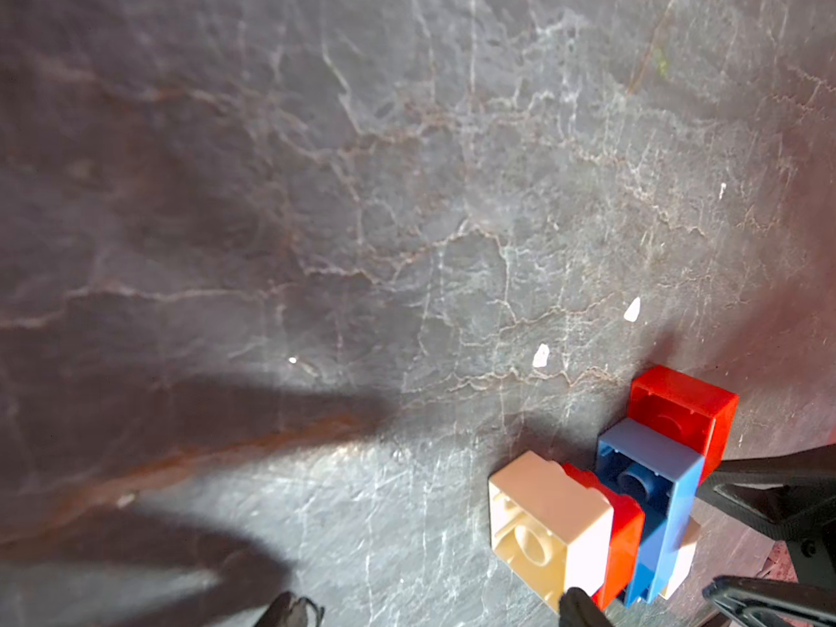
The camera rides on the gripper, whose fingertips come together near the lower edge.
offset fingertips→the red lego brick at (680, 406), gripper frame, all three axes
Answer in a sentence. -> Move 3.6 inches to the right, 0.1 inches up and 3.0 inches forward.
